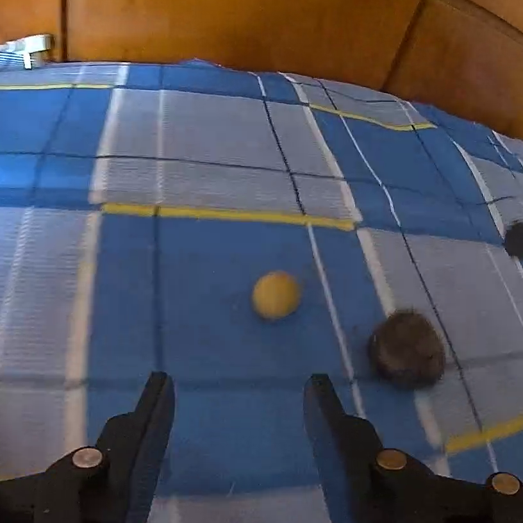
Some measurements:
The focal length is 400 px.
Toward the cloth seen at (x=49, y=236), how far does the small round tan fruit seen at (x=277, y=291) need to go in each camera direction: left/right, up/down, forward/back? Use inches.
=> left: 4.9, then up: 1.2, then forward: 0.3
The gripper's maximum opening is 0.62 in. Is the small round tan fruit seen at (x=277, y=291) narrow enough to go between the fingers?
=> no
